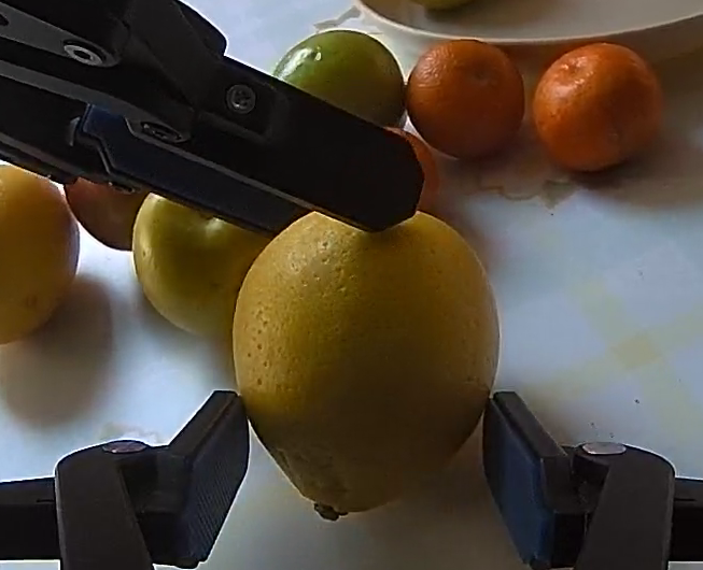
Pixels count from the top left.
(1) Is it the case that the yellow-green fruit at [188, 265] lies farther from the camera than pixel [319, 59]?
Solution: no
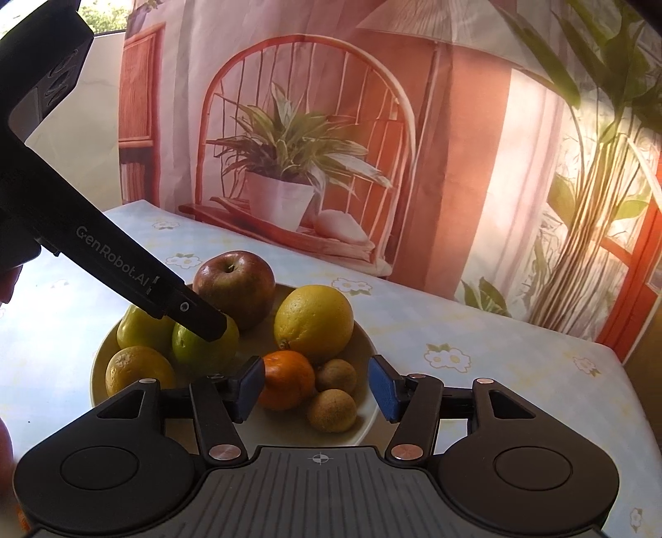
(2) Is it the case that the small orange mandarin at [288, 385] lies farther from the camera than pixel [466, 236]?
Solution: no
